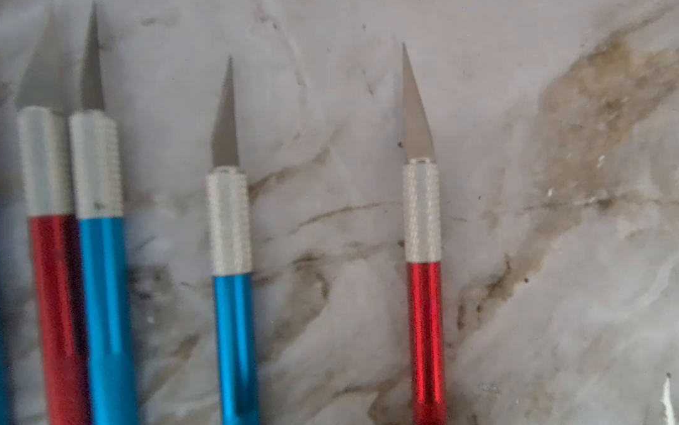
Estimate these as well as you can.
In camera coordinates, the red knife at 423,336 has a depth of 3.6 in.
The Euclidean distance from the blue knife at 234,351 to the spot at 357,409 measures 1.2 in.
The estimated depth of the spot at 357,409 from the camera is 3.9 in.
In camera coordinates, the blue knife at 234,351 has a depth of 3.8 in.
A straight line from the red knife at 423,336 to the spot at 414,48 would be 2.4 in long.
The photo places the spot at 591,52 at a depth of 3.5 in.
The distance from the camera to the spot at 414,48 comes out to 3.8 in.
The estimated distance from the spot at 591,52 to the spot at 603,388 is 2.9 in.
